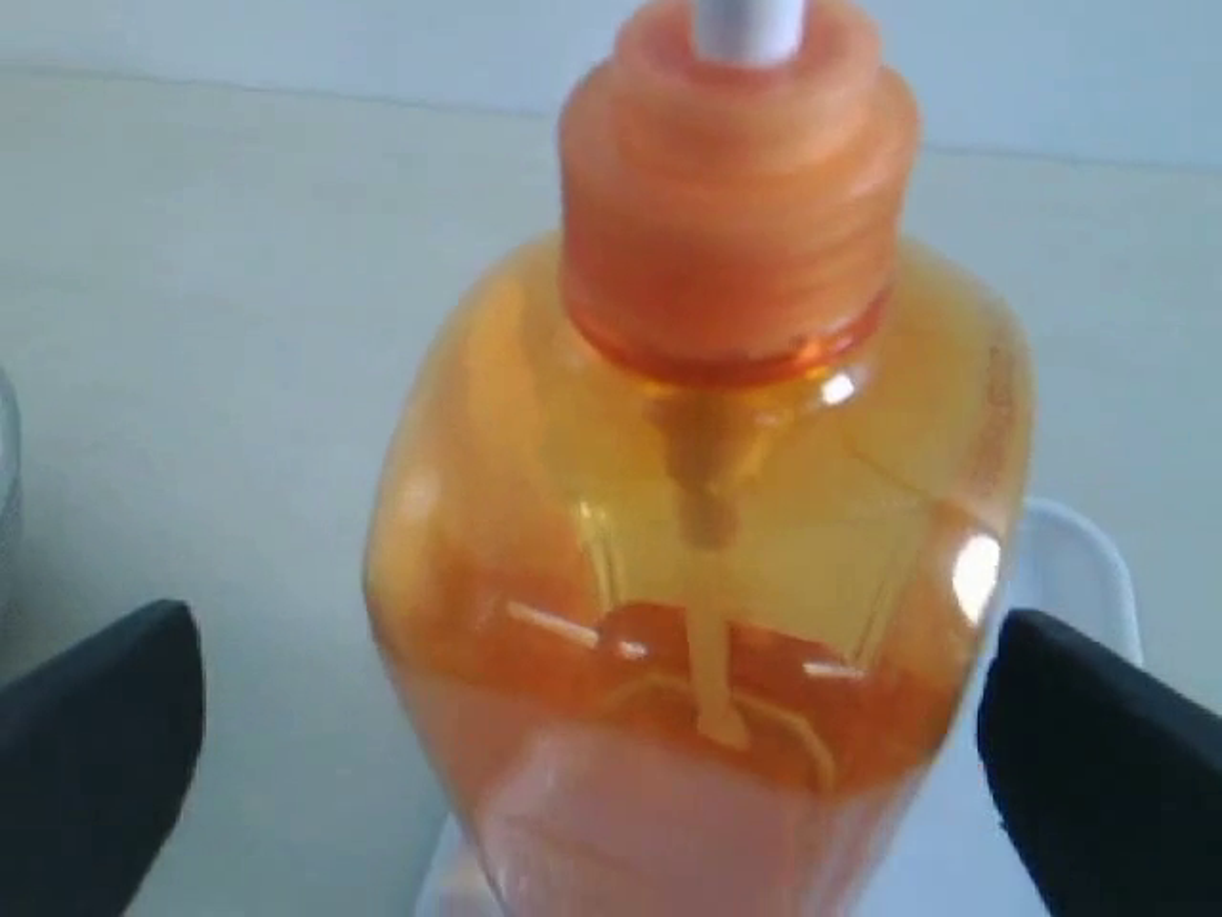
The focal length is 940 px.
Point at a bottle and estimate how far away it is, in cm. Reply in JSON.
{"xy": [707, 469], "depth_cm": 36.4}
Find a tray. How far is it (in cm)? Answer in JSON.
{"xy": [951, 864], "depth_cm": 26.6}
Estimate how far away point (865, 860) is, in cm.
26.8
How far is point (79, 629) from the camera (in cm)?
33.5
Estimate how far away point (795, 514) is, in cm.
34.6
